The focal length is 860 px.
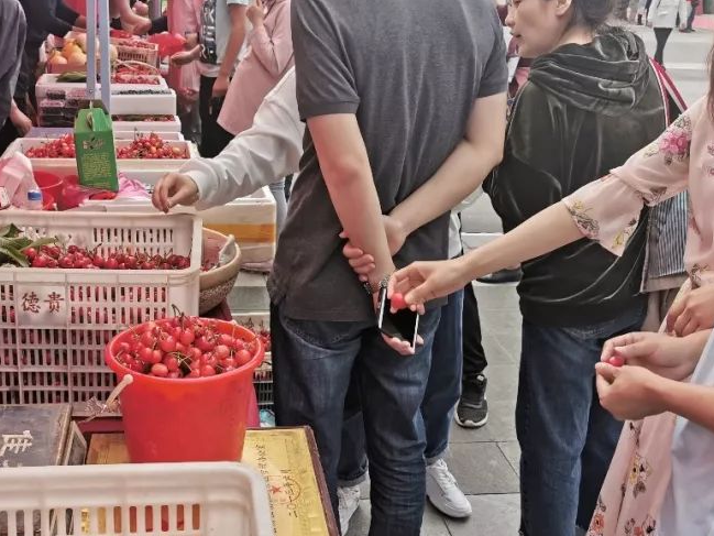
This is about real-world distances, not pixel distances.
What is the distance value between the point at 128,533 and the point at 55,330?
2.56ft

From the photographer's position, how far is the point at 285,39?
12.8 feet

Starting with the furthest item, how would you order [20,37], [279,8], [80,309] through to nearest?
1. [279,8]
2. [20,37]
3. [80,309]

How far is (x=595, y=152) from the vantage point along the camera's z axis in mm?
2462

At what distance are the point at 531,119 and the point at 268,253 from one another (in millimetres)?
1727

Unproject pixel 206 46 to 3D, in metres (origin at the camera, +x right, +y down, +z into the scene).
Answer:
(-1.15, -1.69, 6.50)

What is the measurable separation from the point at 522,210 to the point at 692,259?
923mm

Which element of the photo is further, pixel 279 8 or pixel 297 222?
pixel 279 8

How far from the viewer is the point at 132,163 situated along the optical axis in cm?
354

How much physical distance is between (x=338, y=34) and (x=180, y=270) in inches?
26.4

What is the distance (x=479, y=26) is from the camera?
2204 millimetres

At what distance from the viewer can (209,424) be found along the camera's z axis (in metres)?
1.65

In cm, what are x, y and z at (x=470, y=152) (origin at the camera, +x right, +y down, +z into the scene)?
(30, -31, 230)

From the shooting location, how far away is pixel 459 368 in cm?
321

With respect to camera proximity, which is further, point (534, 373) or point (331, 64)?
point (534, 373)

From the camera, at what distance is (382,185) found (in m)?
2.23

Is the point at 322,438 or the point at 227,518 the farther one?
the point at 322,438

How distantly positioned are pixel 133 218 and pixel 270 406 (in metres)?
1.34

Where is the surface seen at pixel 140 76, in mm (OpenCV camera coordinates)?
(-1531, -1353, 5965)

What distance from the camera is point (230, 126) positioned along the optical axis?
3811 mm

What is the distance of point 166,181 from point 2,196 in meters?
0.50

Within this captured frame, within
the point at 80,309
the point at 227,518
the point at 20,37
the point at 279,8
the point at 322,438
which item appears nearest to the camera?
the point at 227,518

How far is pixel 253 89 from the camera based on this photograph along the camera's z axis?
3876mm
